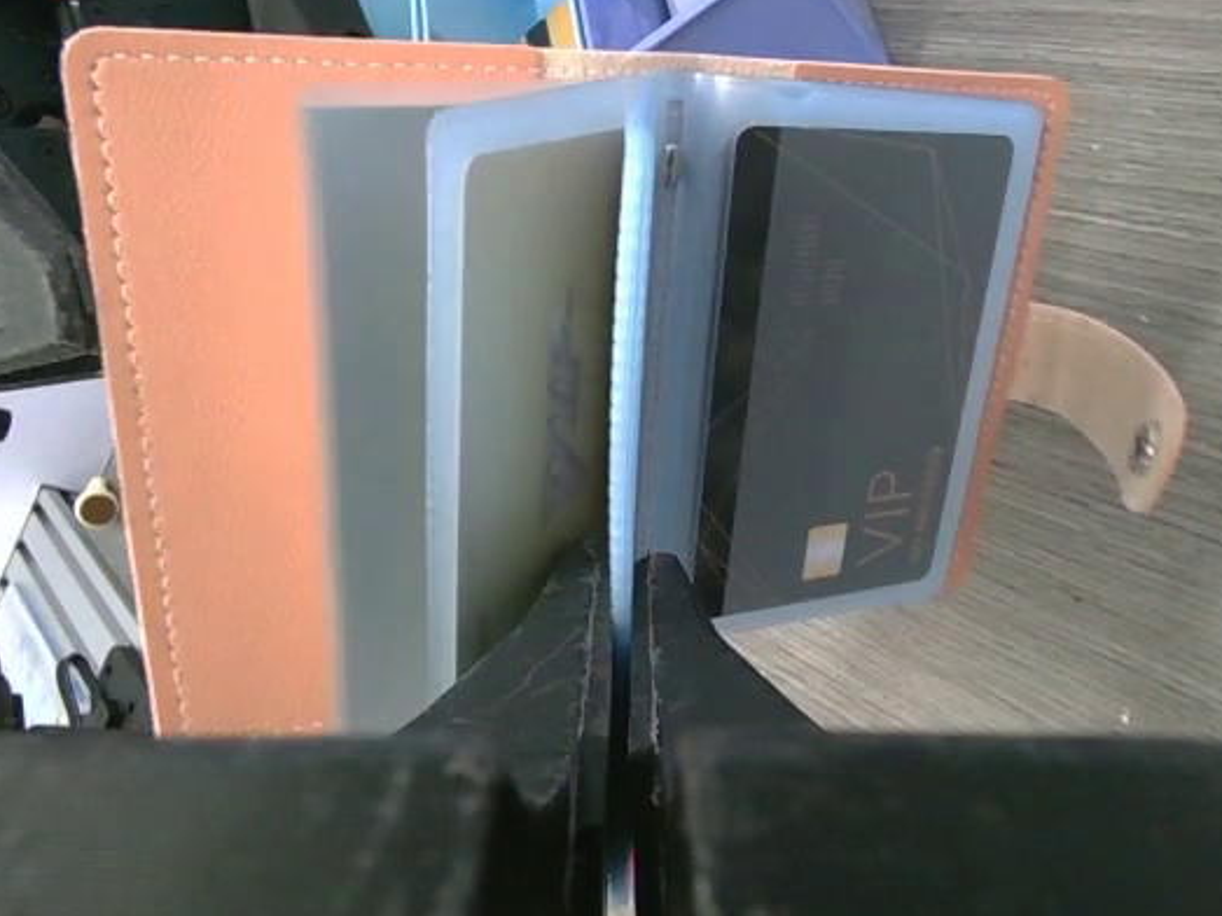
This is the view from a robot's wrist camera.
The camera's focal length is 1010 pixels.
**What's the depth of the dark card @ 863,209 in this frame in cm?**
Approx. 13.8 cm.

